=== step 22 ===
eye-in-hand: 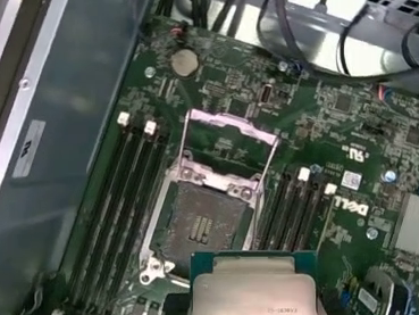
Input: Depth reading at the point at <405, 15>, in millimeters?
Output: 342
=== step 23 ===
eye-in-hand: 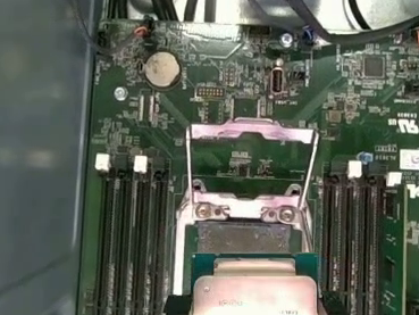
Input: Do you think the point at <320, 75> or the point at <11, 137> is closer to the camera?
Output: point at <11, 137>
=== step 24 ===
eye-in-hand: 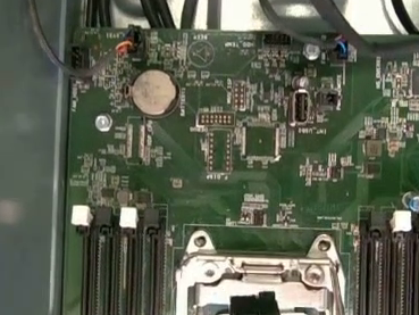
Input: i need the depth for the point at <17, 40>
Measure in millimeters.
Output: 165
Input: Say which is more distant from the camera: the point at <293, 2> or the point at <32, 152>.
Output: point at <293, 2>
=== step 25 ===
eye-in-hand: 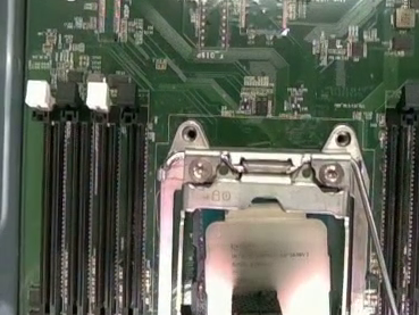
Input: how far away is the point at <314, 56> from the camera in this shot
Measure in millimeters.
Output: 161
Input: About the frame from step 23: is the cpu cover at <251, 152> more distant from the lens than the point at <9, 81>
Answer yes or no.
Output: yes
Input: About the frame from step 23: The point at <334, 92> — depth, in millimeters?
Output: 257
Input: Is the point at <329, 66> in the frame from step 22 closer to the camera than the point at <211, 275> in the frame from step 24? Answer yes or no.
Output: no
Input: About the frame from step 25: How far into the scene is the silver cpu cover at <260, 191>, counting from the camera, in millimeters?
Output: 159
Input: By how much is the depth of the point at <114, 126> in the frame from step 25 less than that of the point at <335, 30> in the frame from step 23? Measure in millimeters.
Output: 106
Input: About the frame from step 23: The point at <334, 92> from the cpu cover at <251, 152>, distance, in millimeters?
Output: 59
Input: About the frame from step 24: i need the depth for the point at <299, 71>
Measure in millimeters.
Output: 203
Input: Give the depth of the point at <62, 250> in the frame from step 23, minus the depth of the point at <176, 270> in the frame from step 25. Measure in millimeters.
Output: 69
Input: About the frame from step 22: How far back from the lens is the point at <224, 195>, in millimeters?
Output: 333
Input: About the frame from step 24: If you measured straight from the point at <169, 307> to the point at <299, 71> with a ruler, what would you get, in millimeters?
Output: 122
